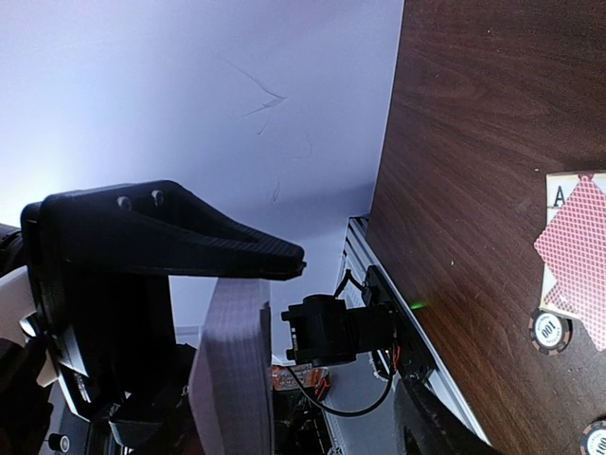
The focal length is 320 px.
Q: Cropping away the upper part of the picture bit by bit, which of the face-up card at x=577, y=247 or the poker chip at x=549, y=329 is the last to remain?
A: the poker chip
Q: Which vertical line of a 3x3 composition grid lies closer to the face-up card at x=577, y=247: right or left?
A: right
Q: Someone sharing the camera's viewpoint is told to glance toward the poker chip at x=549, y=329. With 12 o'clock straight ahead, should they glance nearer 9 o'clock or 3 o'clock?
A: 3 o'clock
